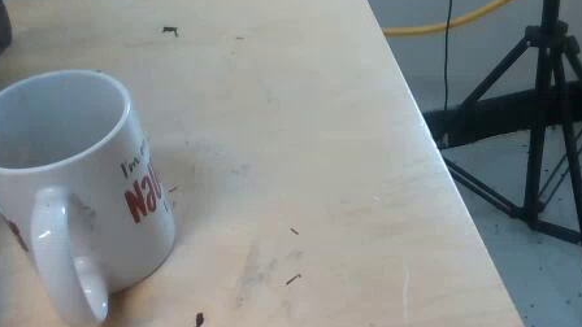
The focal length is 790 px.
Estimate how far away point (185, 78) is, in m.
0.585
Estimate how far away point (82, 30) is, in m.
0.641
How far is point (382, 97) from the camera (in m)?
0.553
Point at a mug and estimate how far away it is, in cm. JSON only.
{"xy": [69, 187], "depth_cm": 38.2}
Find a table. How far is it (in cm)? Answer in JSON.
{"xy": [335, 271], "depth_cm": 44.1}
